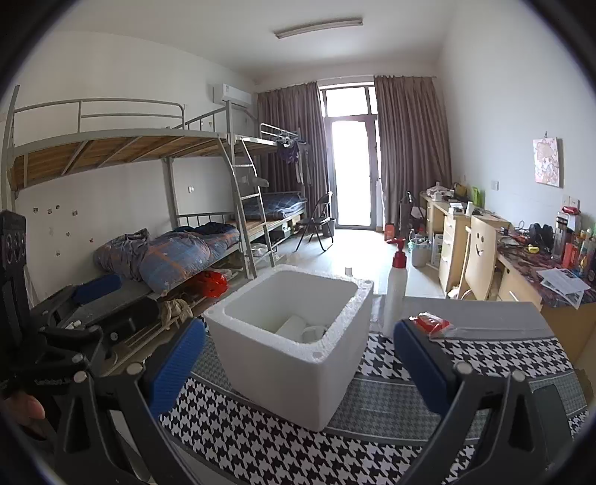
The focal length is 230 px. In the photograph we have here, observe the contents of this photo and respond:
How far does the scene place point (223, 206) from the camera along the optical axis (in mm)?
3307

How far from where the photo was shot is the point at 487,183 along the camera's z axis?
5.456ft

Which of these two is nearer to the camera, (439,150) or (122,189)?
(122,189)

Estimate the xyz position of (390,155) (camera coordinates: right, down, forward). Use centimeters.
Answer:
(147.9, -157.4, 320.3)

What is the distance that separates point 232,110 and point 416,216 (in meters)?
3.326

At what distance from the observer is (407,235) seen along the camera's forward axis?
10.089ft

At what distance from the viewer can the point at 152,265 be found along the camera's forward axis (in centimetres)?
120.1

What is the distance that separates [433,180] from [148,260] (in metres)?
3.822

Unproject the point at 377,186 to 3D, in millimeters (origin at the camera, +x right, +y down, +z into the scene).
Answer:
(1325, -1137, 3575)

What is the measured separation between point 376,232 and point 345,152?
1.474 meters

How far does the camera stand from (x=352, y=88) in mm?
3131

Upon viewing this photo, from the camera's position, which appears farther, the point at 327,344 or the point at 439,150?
the point at 439,150

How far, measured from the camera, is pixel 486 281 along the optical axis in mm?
848

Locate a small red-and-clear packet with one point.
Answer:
(434,324)

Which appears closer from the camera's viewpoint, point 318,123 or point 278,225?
point 278,225

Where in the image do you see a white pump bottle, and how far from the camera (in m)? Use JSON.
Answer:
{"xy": [397, 287], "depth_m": 0.380}

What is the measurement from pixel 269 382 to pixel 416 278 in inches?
90.19

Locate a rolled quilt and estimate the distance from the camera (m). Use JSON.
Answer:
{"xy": [168, 254], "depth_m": 1.270}

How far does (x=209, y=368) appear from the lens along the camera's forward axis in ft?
1.204

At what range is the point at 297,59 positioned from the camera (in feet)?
9.089
